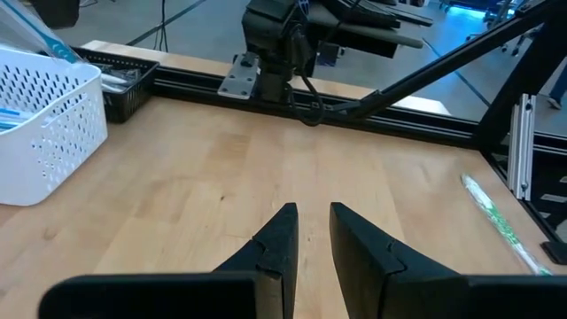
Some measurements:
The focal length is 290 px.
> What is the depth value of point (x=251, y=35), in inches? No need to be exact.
15
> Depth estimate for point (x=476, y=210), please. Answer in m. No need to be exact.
0.35
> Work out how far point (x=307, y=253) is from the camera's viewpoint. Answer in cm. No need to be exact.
27
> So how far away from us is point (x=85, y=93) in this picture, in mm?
284
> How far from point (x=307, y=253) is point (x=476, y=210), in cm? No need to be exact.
23
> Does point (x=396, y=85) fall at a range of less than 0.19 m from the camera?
no
